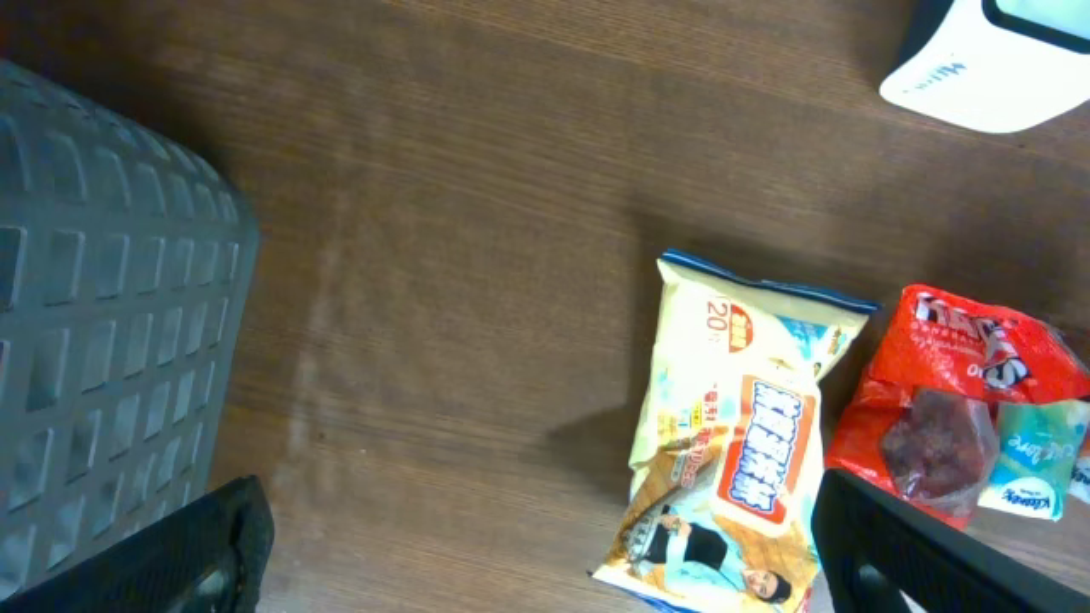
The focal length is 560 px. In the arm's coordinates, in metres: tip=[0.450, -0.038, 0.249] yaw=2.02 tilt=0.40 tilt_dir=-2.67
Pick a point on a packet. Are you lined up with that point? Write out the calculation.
Packet: at (712, 552)
Going straight down, the gripper lands at: (549, 337)
Offset right in the image ≈ 0.095 m
Offset up in the image ≈ -0.117 m
Image right, in the arm's axes = (cos(yaw), sin(yaw)) = (cos(2.02), sin(2.02)) = (-0.434, 0.901)
Image up, in the arm's axes = (-sin(yaw), cos(yaw)) = (-0.901, -0.434)
Move = offset right × image right + offset up × image up = 0.095 × (-0.434, 0.901) + (-0.117) × (-0.901, -0.434) = (0.064, 0.136) m
New position = tip + move = (0.450, -0.038) + (0.064, 0.136) = (0.514, 0.098) m
Distance to move = √(0.064² + 0.136²) = 0.150 m
Lined up (within 0.02 m)? 0.150 ≥ 0.02, so no
